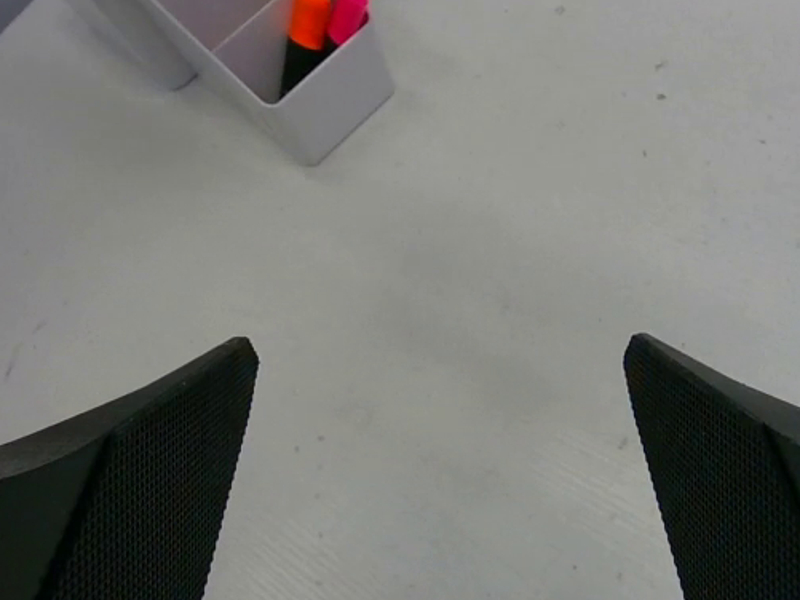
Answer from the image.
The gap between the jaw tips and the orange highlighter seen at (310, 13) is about 0.316 m.
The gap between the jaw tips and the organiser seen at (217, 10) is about 0.369 m.
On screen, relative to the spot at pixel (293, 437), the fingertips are higher.
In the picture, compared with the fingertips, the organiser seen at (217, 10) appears higher.
